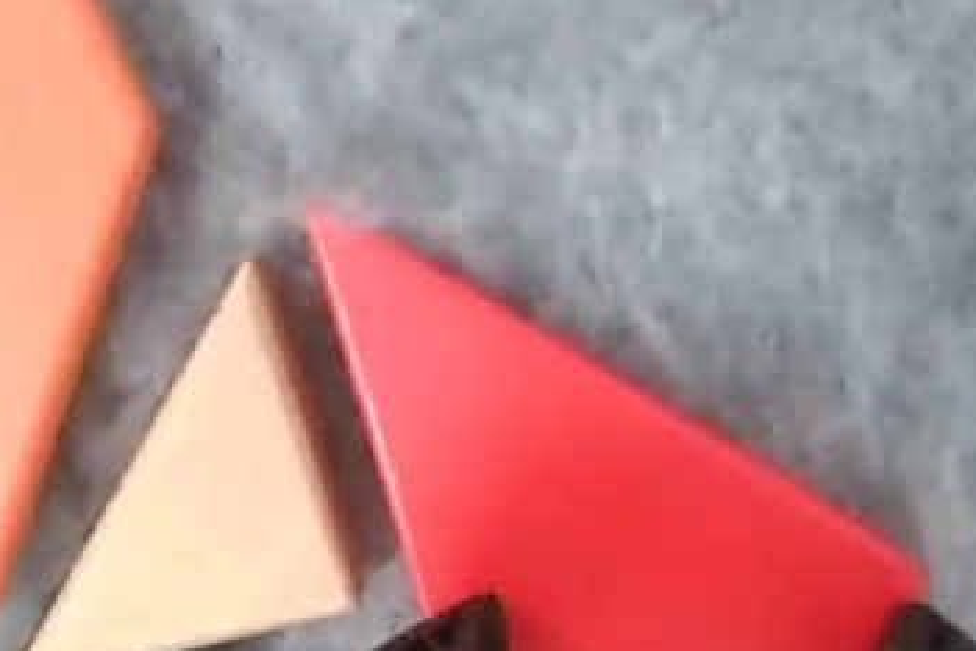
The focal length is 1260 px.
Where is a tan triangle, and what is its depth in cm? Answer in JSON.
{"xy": [218, 543], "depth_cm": 11.8}
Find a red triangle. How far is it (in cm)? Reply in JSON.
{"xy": [693, 605], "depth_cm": 12.1}
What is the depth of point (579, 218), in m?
0.120
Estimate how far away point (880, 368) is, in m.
0.126
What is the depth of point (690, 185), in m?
0.120
